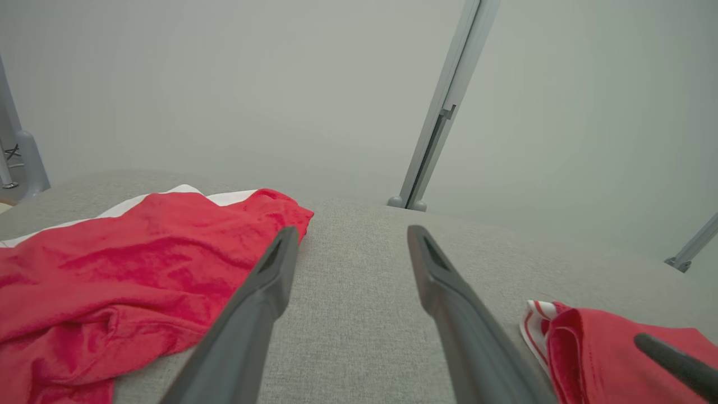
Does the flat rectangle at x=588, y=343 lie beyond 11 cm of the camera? yes
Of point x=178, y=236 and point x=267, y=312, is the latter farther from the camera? no
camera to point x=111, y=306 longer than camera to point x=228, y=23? no
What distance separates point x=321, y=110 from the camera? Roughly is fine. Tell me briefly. About 65 cm from the camera.
